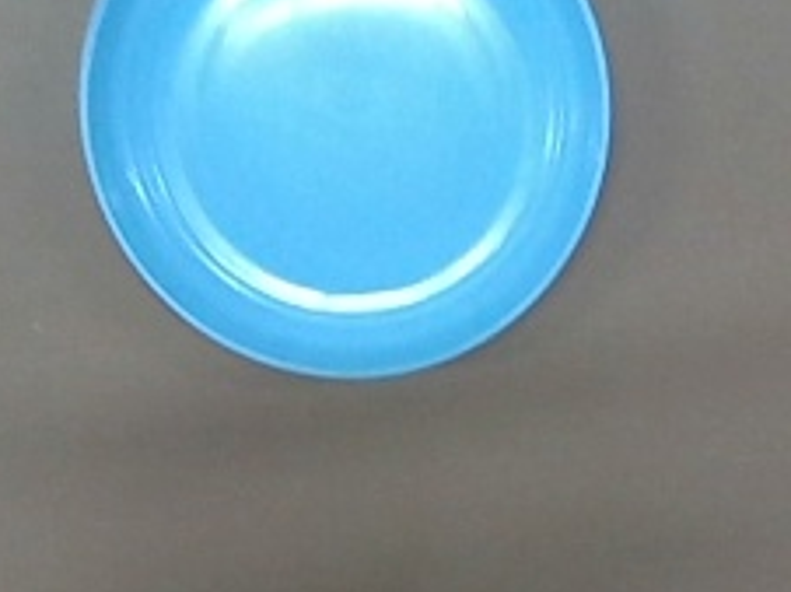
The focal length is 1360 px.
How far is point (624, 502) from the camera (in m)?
0.58
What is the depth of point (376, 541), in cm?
58.0
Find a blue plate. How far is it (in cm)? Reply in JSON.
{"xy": [344, 103], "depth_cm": 52.3}
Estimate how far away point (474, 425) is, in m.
0.57
